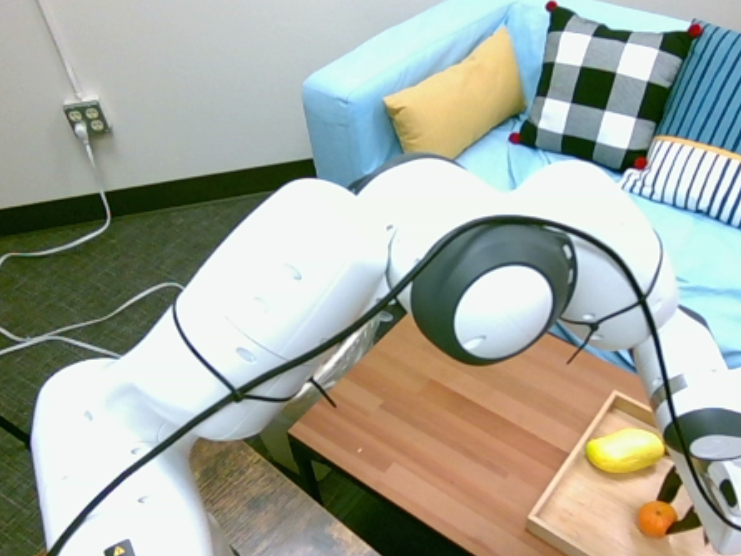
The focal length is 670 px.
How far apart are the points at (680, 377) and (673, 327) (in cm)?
20.3
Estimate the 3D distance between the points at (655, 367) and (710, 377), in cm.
6.2
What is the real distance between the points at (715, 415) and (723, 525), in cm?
20.9
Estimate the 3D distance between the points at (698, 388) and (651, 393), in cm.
6.0
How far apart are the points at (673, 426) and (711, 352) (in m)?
0.104
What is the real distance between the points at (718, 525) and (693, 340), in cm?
25.3
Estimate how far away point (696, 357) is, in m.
0.757
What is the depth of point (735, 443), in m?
0.724
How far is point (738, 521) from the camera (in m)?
0.800
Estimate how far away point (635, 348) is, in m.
0.568
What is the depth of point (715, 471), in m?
0.821
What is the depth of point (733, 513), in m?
0.807
